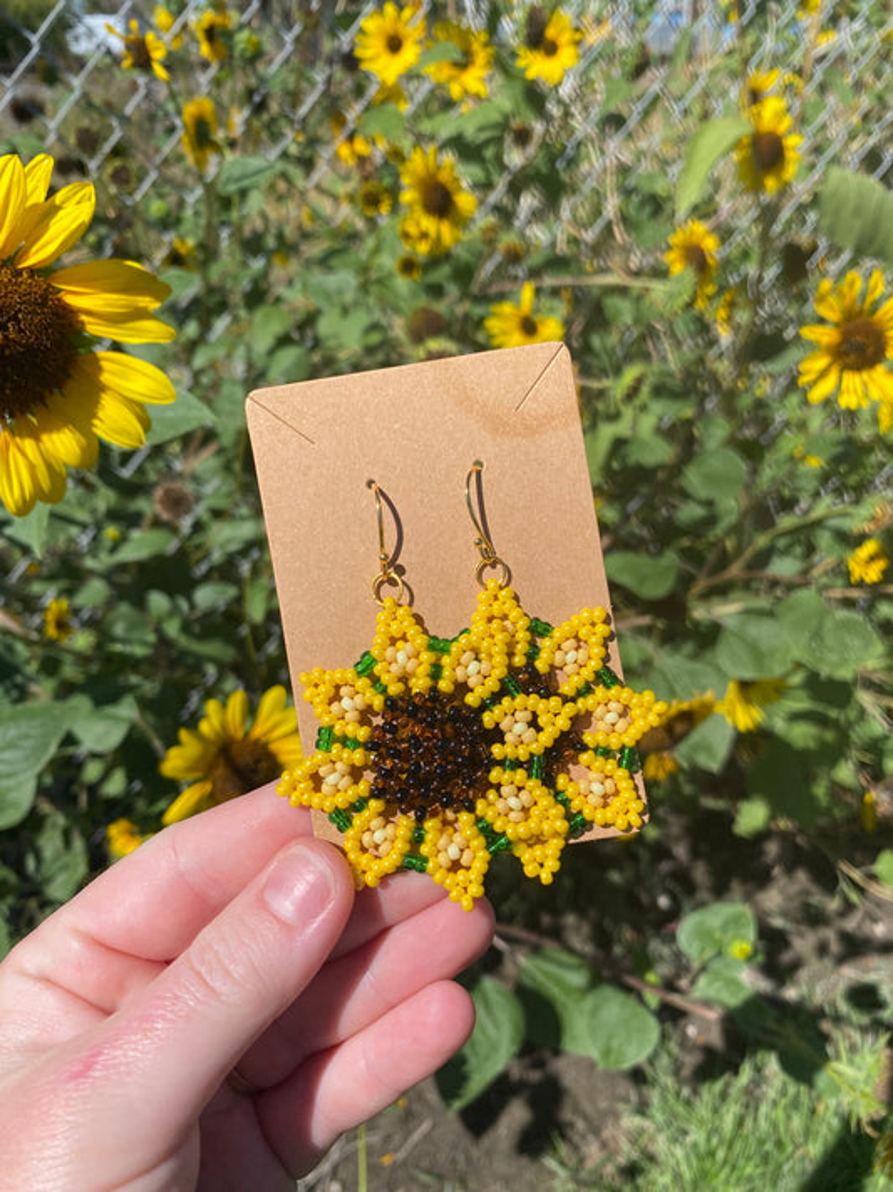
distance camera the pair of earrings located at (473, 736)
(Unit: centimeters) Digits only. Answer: 18.9
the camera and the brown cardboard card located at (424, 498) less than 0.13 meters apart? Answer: no
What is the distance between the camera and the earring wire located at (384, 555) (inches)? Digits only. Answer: 7.4
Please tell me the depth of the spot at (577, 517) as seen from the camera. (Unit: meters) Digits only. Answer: 0.191
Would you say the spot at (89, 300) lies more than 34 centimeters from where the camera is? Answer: no
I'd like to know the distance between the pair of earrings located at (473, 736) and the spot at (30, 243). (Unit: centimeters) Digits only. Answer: 12.1
